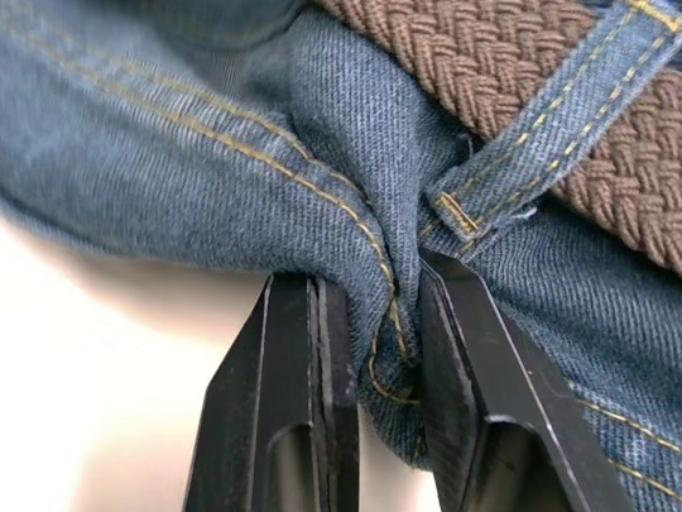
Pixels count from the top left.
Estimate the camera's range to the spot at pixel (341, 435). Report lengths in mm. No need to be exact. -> About 65 millimetres.
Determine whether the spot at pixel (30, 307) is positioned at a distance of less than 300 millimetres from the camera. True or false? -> true
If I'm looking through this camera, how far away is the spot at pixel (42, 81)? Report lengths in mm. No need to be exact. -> 94 millimetres or so.
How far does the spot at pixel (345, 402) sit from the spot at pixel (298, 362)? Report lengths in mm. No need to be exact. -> Just about 8 millimetres.
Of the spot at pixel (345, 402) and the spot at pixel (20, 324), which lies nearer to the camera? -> Looks like the spot at pixel (345, 402).
